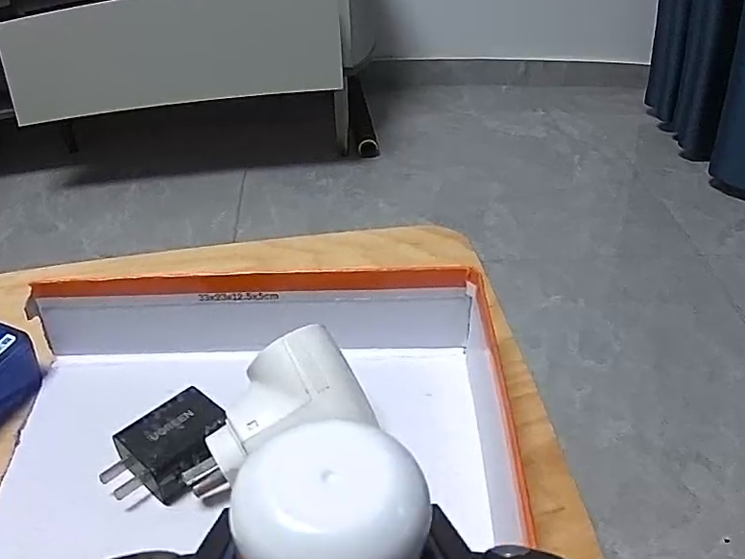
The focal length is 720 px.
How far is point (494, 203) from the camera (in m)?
1.260
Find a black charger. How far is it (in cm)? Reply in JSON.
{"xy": [169, 448], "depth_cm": 30.5}
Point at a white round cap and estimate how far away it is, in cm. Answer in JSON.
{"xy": [329, 514], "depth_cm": 10.0}
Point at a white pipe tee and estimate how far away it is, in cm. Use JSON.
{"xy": [307, 384], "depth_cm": 28.4}
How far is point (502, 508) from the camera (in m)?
0.271
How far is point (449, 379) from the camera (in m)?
0.354
